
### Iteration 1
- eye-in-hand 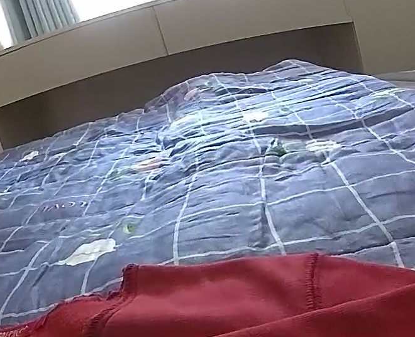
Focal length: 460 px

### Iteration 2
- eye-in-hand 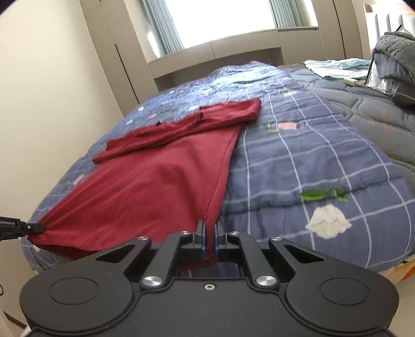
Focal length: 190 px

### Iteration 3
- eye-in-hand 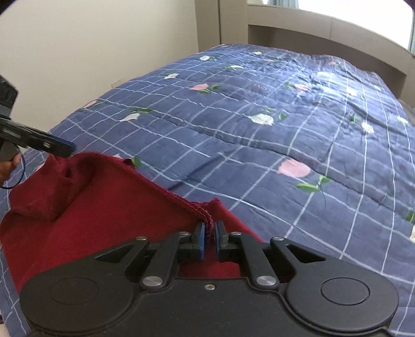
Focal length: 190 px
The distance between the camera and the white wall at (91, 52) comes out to 91.9 centimeters.
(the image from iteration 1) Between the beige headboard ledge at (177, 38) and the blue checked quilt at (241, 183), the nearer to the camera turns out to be the blue checked quilt.
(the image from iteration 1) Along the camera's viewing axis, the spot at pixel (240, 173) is 45.2 centimeters out.
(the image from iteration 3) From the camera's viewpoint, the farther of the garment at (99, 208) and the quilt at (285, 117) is the quilt.
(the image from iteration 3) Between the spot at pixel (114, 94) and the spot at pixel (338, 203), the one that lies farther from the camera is the spot at pixel (114, 94).
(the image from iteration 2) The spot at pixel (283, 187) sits 23.5 centimeters from the camera.
